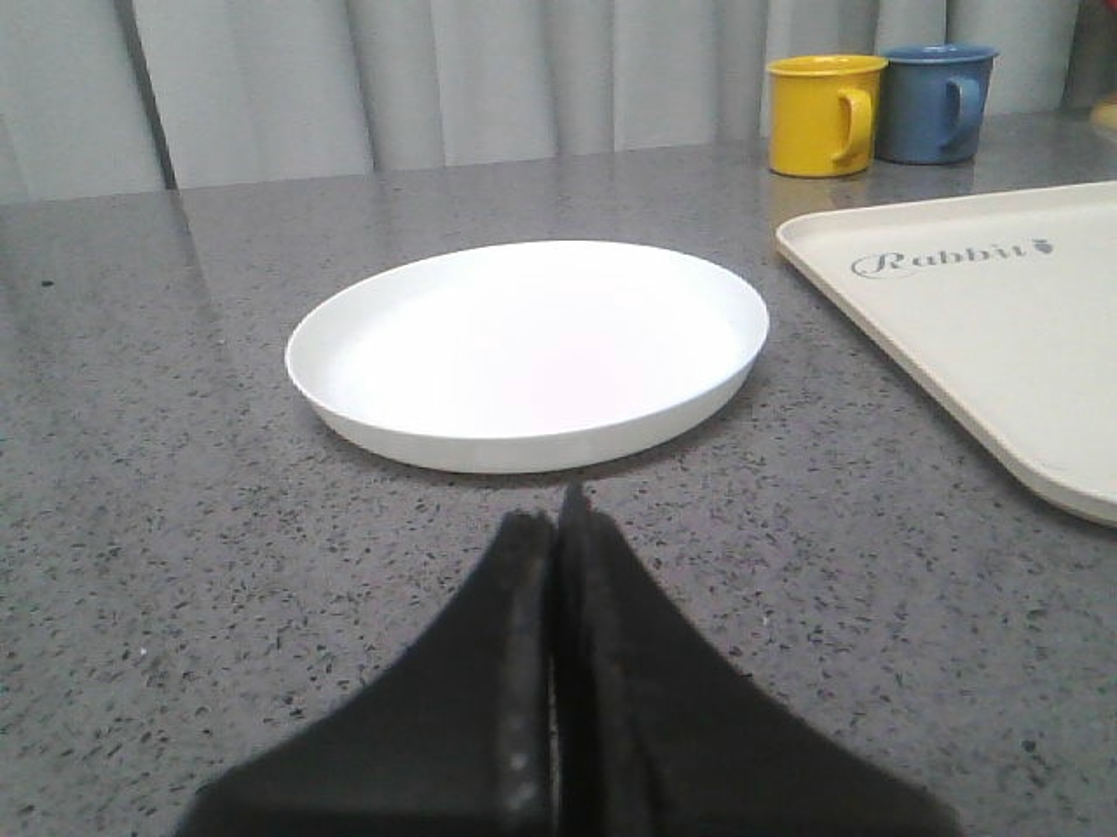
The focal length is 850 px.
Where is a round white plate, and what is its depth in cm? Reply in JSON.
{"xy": [524, 349], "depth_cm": 35.9}
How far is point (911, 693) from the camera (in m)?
0.185
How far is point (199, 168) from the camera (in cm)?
66.1
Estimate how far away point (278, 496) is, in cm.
27.2
